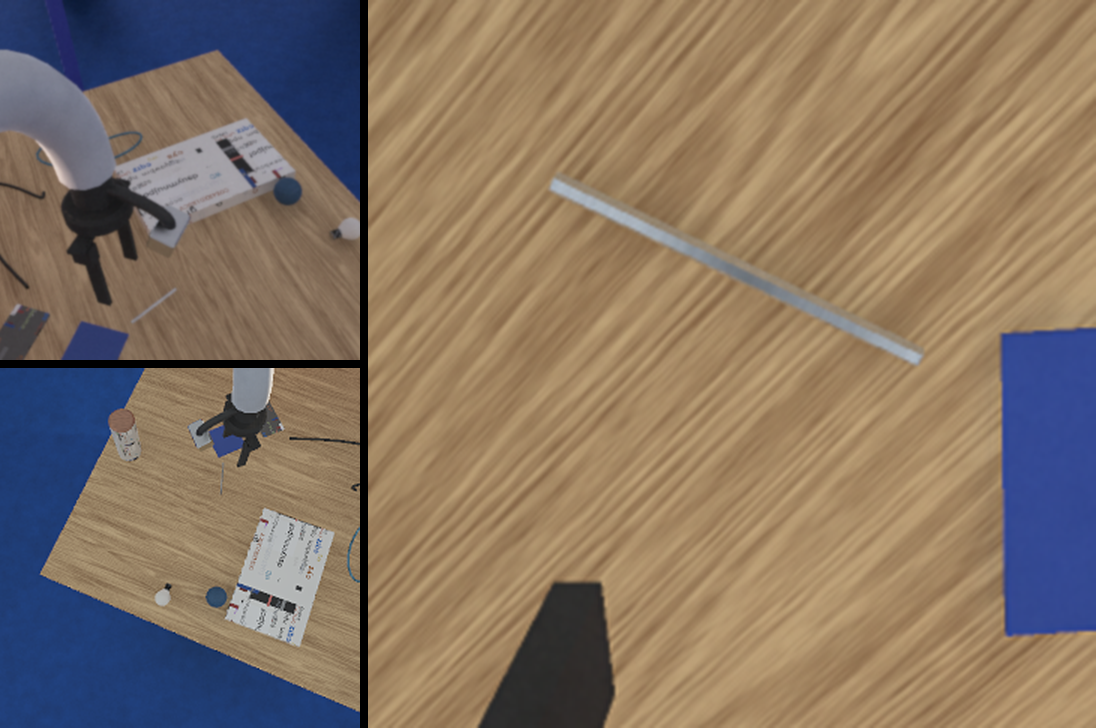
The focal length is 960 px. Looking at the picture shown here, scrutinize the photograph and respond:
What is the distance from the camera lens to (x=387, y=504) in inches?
8.31

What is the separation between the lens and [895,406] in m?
0.192

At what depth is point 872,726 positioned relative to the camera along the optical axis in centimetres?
21.9

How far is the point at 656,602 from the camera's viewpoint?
0.700 feet

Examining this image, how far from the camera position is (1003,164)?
174 mm

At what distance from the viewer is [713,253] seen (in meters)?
0.182

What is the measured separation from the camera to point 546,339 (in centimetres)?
19.5

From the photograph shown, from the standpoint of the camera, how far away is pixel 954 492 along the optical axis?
0.647ft

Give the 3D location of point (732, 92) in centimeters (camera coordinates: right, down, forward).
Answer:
(0.0, -4.9, 17.5)

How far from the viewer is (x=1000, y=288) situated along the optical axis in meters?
0.182

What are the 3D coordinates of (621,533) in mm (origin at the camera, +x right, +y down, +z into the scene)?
(-23, 36, 208)

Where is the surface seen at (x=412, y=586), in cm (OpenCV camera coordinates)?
(-6.7, 4.8, 21.8)
